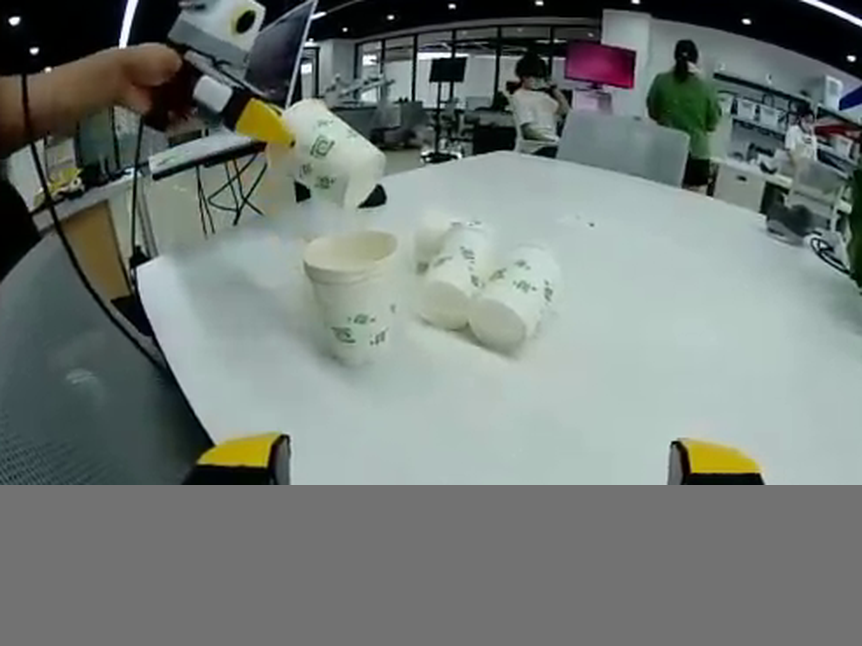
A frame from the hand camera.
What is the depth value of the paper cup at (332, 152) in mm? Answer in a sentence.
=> In this image, the depth of the paper cup at (332, 152) is roughly 252mm.
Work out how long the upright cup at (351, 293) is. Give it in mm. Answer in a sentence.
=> From one end to the other, the upright cup at (351, 293) is roughly 106mm.
